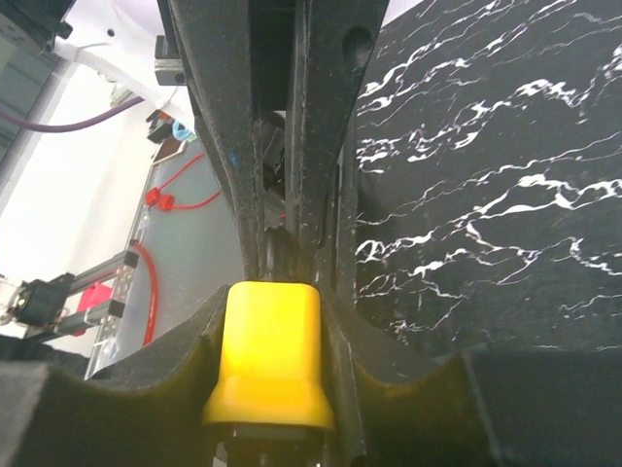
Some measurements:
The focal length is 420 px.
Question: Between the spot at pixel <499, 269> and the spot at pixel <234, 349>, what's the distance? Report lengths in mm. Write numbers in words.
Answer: three hundred twenty-four millimetres

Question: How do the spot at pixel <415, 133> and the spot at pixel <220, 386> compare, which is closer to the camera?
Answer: the spot at pixel <220, 386>

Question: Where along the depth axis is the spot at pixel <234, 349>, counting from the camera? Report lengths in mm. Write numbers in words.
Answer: ninety-four millimetres

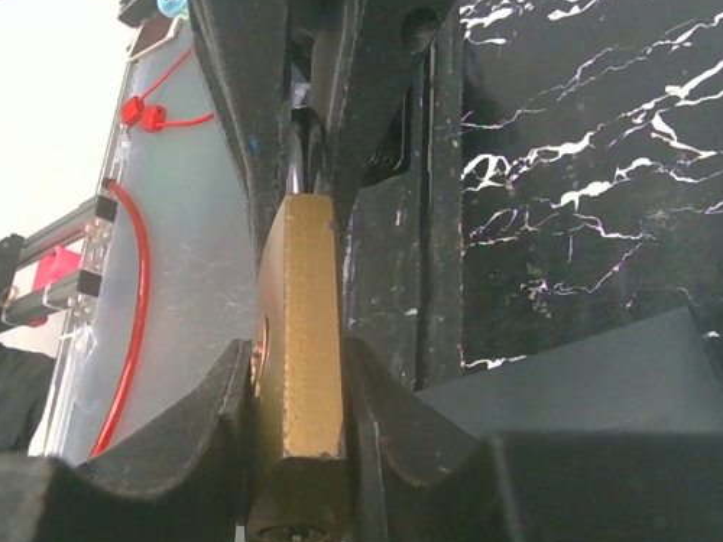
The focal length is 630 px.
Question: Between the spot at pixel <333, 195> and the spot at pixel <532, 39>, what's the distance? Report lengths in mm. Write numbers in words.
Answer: three hundred forty-four millimetres

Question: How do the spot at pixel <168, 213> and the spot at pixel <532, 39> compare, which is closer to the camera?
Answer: the spot at pixel <532, 39>

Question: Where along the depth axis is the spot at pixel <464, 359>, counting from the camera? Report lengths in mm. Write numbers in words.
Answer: three hundred ninety-four millimetres

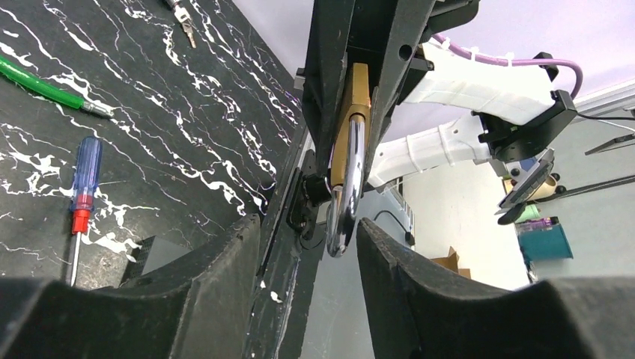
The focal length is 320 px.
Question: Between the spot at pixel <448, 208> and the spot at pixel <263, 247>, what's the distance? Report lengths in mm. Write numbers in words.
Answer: two thousand five hundred thirty-one millimetres

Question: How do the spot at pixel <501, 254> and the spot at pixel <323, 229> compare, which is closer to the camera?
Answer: the spot at pixel <323, 229>

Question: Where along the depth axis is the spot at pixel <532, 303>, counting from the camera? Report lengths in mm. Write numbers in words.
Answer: thirty-six millimetres

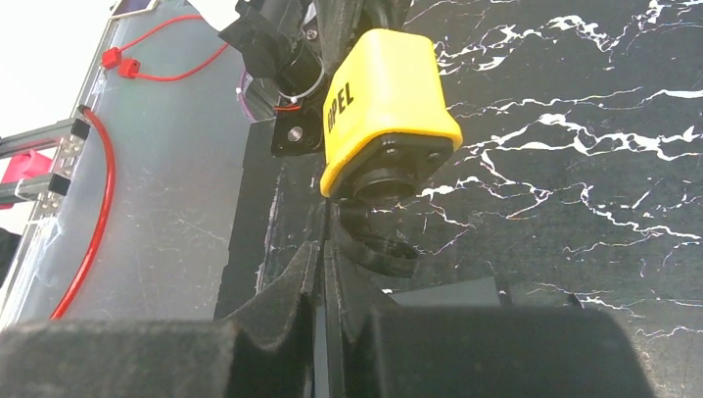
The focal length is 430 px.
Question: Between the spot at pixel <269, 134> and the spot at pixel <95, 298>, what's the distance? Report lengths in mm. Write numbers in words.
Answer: three hundred twenty-four millimetres

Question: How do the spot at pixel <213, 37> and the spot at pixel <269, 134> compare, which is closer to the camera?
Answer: the spot at pixel <269, 134>

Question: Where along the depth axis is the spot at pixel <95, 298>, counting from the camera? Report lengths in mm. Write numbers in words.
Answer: five hundred forty-nine millimetres

